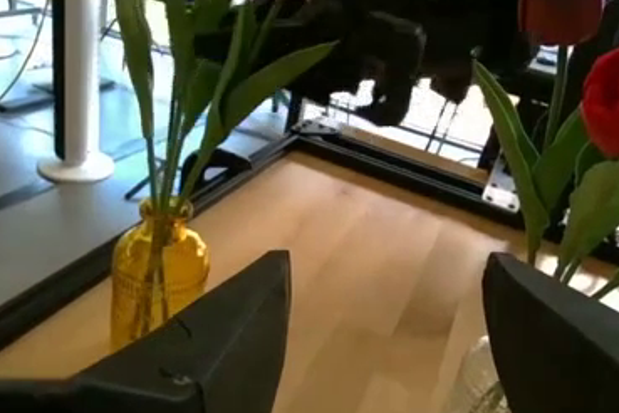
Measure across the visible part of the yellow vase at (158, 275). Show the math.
Actual size ≈ 6.4 cm
Endpoints: (111, 275), (207, 275)
Apparent size = 207 - 111 = 96 px
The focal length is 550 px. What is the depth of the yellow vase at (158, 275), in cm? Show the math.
Distance = focal length · actual size / apparent size = 550 · 6.4 / 96 = 36.7 cm
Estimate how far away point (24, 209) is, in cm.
205.2
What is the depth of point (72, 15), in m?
2.069
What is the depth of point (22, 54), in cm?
333.3
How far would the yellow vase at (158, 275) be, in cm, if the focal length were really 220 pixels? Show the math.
Distance = focal length · actual size / apparent size = 220 · 6.4 / 96 = 14.7 cm
